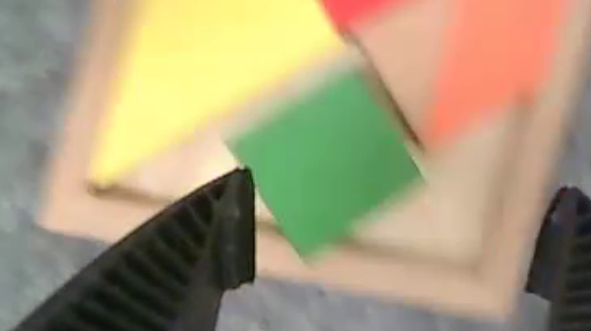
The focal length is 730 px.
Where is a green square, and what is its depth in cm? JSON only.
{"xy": [325, 158], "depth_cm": 18.1}
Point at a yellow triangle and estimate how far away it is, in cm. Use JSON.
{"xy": [227, 20], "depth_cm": 17.3}
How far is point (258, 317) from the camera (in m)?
0.187
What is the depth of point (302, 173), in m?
0.181
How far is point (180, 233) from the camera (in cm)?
10.9
